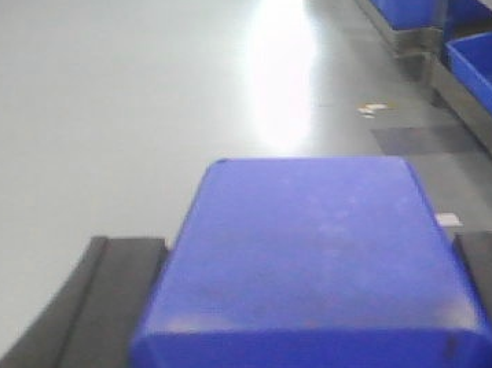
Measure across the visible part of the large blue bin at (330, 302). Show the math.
True size ≈ 4.2 cm
Opposite edges: (149, 302), (478, 302)
Size in the image = 478 − 149 = 329 px
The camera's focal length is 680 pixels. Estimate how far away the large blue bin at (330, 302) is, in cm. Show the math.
Distance from the camera = focal length × true size ÷ size in the image = 680 × 4.2 ÷ 329 = 8.7 cm
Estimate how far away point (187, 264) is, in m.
0.095
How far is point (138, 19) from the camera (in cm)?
287.4
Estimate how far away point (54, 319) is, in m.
0.091
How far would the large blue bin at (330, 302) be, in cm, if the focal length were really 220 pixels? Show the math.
Distance from the camera = focal length × true size ÷ size in the image = 220 × 4.2 ÷ 329 = 2.8 cm
